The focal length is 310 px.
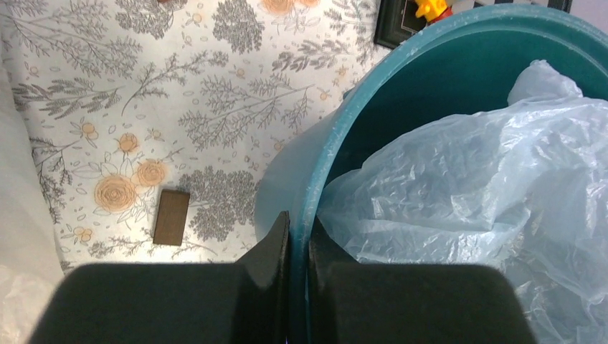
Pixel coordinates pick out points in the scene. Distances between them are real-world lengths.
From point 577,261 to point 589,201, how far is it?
0.025 meters

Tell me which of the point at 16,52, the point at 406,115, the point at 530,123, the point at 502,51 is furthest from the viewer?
the point at 16,52

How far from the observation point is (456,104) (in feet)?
0.642

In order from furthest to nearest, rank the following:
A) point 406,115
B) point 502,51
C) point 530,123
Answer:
point 406,115
point 502,51
point 530,123

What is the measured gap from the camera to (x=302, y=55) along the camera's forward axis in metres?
0.381

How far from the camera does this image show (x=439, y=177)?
12.8cm

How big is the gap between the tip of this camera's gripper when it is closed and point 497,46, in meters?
0.132

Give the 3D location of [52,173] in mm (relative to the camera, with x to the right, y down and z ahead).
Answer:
(-253, -2, 305)

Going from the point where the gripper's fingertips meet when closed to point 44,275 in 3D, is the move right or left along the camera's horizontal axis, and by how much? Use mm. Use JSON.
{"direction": "left", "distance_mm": 202}

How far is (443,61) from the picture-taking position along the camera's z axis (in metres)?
0.163

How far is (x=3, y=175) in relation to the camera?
0.196 m

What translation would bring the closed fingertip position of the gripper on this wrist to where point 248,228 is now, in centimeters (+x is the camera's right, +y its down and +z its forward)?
(-6.8, 4.8, 23.2)

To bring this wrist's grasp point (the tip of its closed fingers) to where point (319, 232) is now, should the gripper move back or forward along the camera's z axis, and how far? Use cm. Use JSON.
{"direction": "back", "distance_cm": 3.6}

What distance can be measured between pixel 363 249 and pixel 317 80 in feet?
0.985

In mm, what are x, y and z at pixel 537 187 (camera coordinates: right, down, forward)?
(99, 5, 130)

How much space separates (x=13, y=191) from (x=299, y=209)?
21.8cm

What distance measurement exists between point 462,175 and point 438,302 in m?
0.107

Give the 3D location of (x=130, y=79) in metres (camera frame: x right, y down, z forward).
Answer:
(-0.183, -0.100, 0.320)

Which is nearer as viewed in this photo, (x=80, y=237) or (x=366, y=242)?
(x=366, y=242)

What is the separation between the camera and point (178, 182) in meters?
0.347

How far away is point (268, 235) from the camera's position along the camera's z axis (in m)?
0.108

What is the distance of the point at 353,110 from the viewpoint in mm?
114

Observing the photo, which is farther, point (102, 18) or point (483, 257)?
point (102, 18)

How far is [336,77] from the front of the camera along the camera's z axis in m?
0.400

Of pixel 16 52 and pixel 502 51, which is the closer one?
pixel 502 51

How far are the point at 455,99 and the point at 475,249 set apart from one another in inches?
4.12

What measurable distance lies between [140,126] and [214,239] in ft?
0.497
